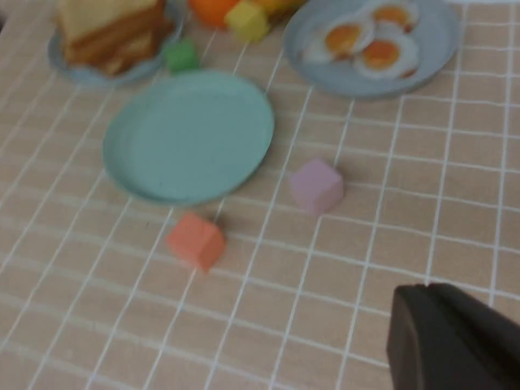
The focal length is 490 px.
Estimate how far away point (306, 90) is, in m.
0.55
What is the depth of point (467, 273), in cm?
40.0
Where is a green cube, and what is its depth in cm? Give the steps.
Location: (182, 60)
Edge pixels: (165, 62), (195, 52)
Size in the image = sqrt((195 - 165)^2 + (62 - 52)^2) = 32 px
True size: about 3.7 cm
Distance = focal length * true size / size in the image = 490 * 3.7 / 32 = 56.7 cm
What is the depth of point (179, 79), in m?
0.58
